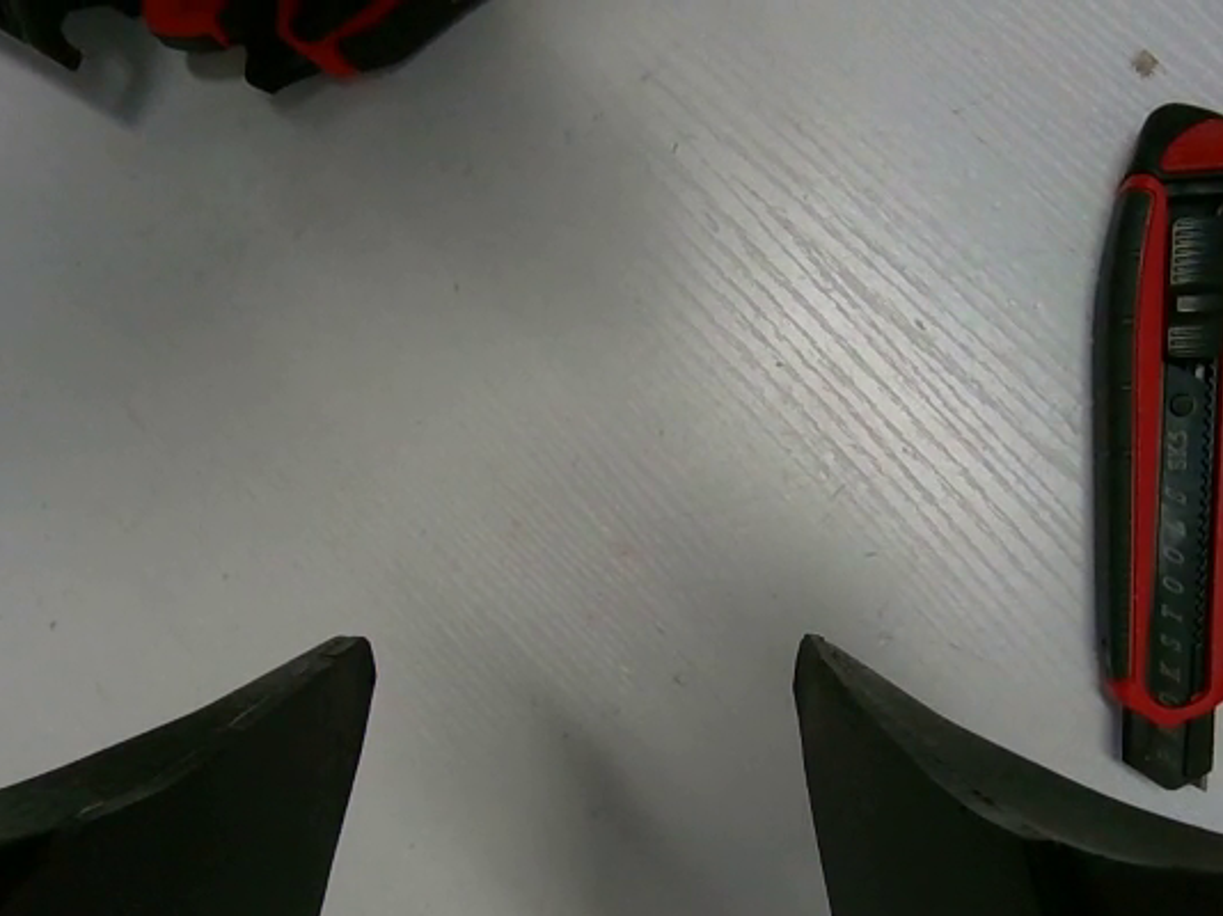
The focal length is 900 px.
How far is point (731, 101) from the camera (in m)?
0.24
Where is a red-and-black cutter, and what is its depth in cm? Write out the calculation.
Pixel: (1205, 234)
Opposite edges: (1137, 769), (1220, 115)
Span in pixels = √((1220 - 1137)² + (769 - 115)²) = 659 px
Physical span ≈ 15.4 cm
Depth = focal length · physical span / span in pixels = 900 · 15.4 / 659 = 21.0 cm
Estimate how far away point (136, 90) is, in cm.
28.8
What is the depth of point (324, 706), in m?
0.13
